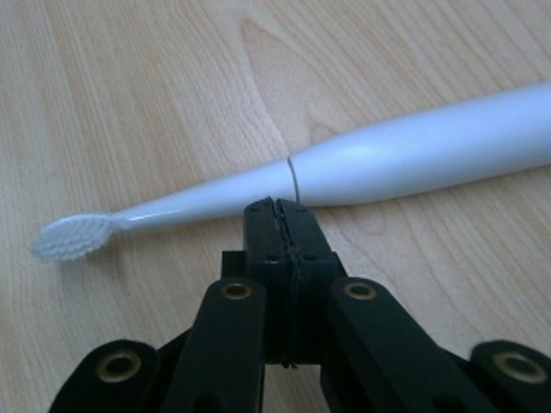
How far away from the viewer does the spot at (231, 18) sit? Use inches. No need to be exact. I'd say 6 in.
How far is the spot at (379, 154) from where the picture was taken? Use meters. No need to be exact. I'd say 0.11 m.
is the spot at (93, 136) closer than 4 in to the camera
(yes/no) no
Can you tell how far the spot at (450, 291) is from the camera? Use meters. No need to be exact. The camera is 0.12 m from the spot at (450, 291).
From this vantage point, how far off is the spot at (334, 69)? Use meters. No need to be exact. Close to 0.14 m.
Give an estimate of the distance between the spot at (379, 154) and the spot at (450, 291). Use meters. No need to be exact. 0.05 m or so.
